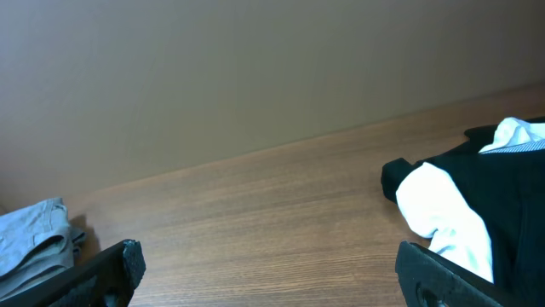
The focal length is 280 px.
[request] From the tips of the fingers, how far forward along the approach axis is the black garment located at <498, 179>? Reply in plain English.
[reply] The black garment located at <498, 179> lies ahead of the gripper tips, along the gripper axis, by 208 mm.
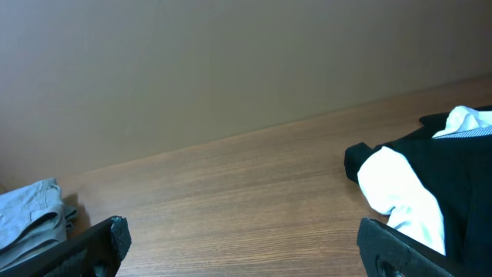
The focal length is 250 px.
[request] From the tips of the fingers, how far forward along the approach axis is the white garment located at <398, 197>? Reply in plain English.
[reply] The white garment located at <398, 197> lies ahead of the gripper tips, along the gripper axis, by 159 mm.
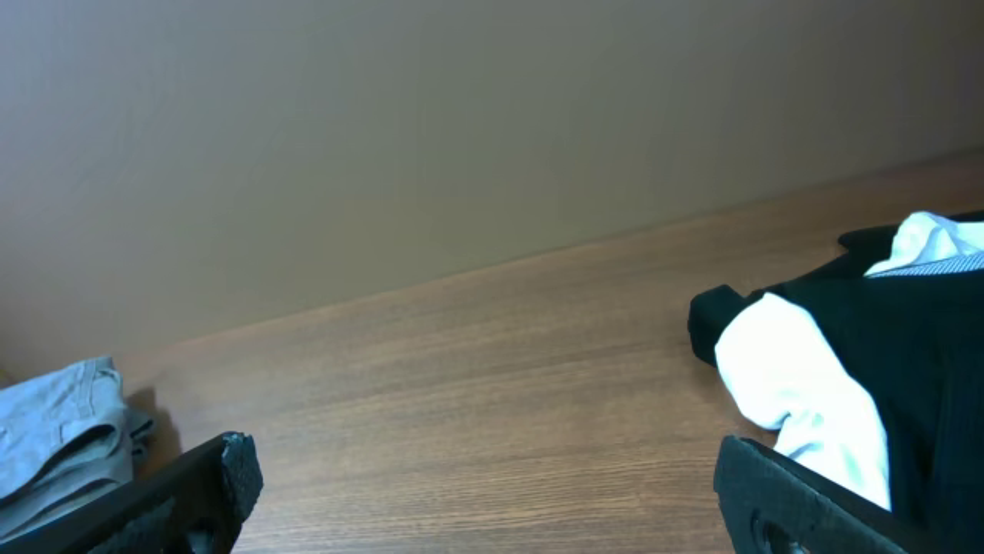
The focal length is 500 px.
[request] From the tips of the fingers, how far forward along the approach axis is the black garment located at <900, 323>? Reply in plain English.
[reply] The black garment located at <900, 323> lies ahead of the gripper tips, along the gripper axis, by 208 mm.
